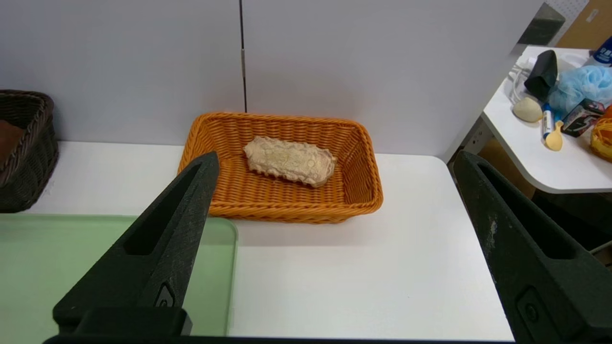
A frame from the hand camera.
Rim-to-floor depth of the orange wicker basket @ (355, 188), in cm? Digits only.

8

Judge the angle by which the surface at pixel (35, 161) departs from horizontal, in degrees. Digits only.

73

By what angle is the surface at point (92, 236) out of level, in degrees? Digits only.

1

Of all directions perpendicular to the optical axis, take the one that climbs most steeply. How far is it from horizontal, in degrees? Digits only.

41

